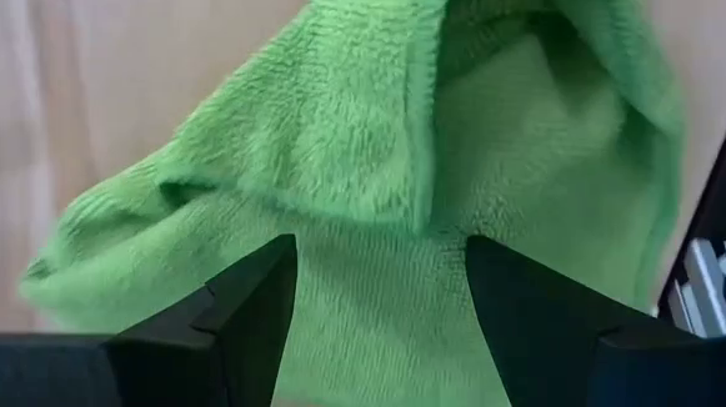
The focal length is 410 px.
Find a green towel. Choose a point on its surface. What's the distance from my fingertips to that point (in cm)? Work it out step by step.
Where the fingertips would meet: at (387, 256), depth ≈ 11.0 cm
Green towel: at (449, 171), depth ≈ 12.4 cm
Ahead = object depth - fingertip depth = 12.4 - 11.0 = 1.4 cm
Right of the fingertips ≈ 2.0 cm
Down from the fingertips ≈ -2.3 cm
Total distance = √(ahead² + right² + down²) = √(1.4² + 2.0² + (-2.3)²) = 3.4 cm
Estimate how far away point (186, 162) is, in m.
0.120
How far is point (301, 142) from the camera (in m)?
0.118
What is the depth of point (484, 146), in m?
0.124
